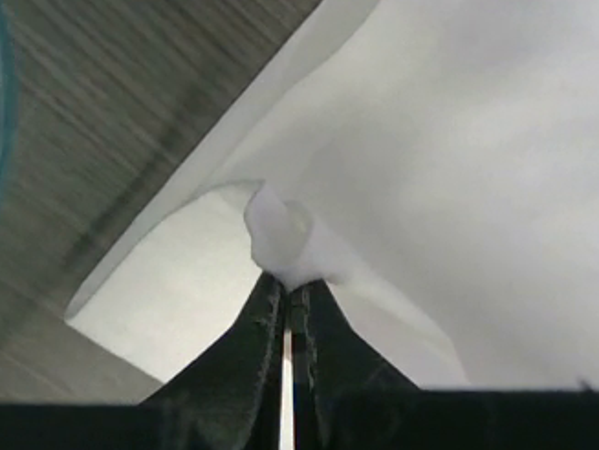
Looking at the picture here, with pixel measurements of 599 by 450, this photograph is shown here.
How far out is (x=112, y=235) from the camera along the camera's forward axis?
0.23m

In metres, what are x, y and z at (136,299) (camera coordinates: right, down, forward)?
(-0.053, 0.024, 0.235)

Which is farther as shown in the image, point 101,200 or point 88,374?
point 88,374

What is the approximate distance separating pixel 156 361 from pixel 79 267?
42 mm

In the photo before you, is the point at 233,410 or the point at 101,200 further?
the point at 101,200

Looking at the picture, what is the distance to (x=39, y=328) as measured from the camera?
0.780 feet

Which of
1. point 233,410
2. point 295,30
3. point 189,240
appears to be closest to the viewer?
point 233,410

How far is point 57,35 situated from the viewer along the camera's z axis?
0.20 metres

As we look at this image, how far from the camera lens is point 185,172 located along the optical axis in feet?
0.71

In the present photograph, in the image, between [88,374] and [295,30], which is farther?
[88,374]

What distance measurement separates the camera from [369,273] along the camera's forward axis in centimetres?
23.3

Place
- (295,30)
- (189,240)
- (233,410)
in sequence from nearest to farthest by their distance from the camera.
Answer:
(233,410) < (295,30) < (189,240)

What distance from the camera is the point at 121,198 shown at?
8.66 inches

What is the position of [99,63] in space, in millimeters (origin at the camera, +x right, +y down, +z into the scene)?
(-57, -46, 203)

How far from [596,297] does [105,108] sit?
169 mm

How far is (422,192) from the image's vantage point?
223 mm

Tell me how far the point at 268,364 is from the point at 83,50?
0.14 meters

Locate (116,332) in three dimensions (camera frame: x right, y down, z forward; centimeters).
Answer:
(-6.0, 3.5, 24.0)

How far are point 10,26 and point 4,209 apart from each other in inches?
2.20

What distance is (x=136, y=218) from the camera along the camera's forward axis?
22.3 cm

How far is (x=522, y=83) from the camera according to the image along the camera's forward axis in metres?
0.21

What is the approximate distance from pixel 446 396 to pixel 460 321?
214 mm

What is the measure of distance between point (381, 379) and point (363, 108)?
134 mm
